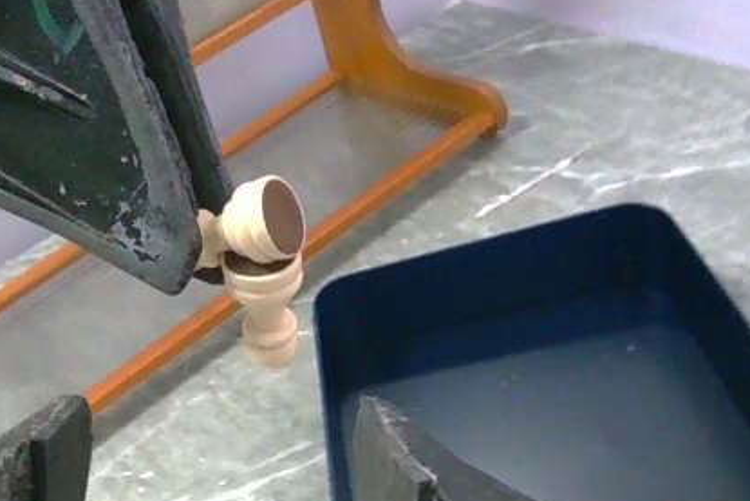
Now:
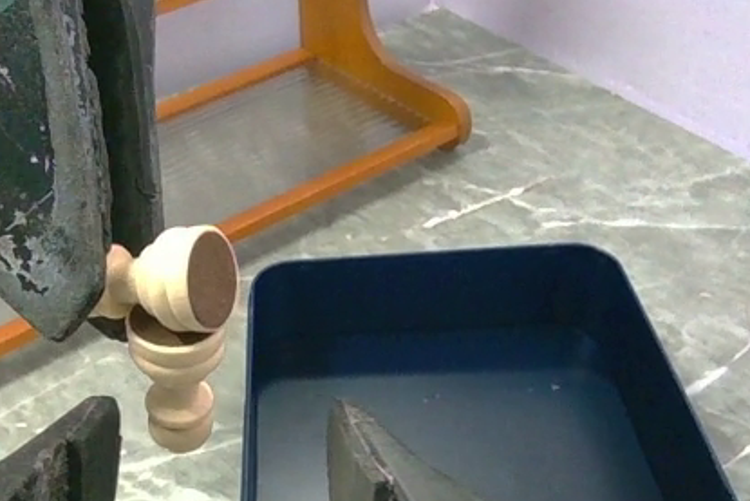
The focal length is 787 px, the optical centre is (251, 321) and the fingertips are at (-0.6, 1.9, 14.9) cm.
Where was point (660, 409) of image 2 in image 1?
[739, 352]
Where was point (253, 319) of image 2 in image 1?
[322, 337]
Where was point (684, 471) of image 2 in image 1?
out of view
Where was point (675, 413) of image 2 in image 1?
out of view
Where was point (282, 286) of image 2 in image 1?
[346, 300]
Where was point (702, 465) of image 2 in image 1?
out of view
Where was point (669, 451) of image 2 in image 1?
out of view
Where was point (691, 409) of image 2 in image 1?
out of view
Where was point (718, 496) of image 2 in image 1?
out of view
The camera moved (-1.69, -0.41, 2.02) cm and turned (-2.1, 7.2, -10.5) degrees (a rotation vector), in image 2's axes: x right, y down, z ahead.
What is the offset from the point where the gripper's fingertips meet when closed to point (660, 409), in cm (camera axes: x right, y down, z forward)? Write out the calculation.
Match in image 1: (739, 352)
Lens distortion: small
Corrected for the turn = (739, 352) rotated by (2.1, -7.2, 10.5) degrees = (601, 396)
Parallax in x = 601 − 660 = -59 px
Pixels from centre = 601 − 251 = 350 px
Depth = (focal length × move right − pixels from centre × move ahead) ÷ parallax = (787 × (-1.69) − 350 × 2.02) ÷ (-59) = (-1330.03 − 707) ÷ (-59) = -2037.03 ÷ (-59) = 34.5 cm
Right of the camera ≈ 18.1 cm
Down from the camera ≈ 3.9 cm
Offset = (right, down, depth) − fingertips = (18.1, 3.9, 34.5) − (-0.6, 1.9, 14.9) = (18.7, 2.0, 19.6) cm
If I closed now, would that point be between the fingertips? no
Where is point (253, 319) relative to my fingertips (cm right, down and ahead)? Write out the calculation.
Match in image 1: (322, 337)
Lens distortion: small
Corrected for the turn = (322, 337) rotated by (2.1, -7.2, 10.5) degrees = (222, 312)
Parallax in x = 222 − 253 = -31 px
Pixels from centre = 222 − 251 = -29 px
Depth = (focal length × move right − pixels from centre × move ahead) ÷ parallax = (787 × (-1.69) − (-29) × 2.02) ÷ (-31) = (-1330.03 − (-58.58)) ÷ (-31) = -1271.45 ÷ (-31) = 41.0 cm
Right of the camera = (x − centre x) × depth ÷ focal length = (253 − 251) × 41.0 ÷ 787 = 0.1 cm
Down from the camera = (y − centre y) × depth ÷ focal length = (319 − 321) × 41.0 ÷ 787 = -0.1 cm
Offset = (right, down, depth) − fingertips = (0.1, -0.1, 41.0) − (-0.6, 1.9, 14.9) = (0.7, -2.0, 26.1) cm
If I closed now, would that point be between the fingertips? no
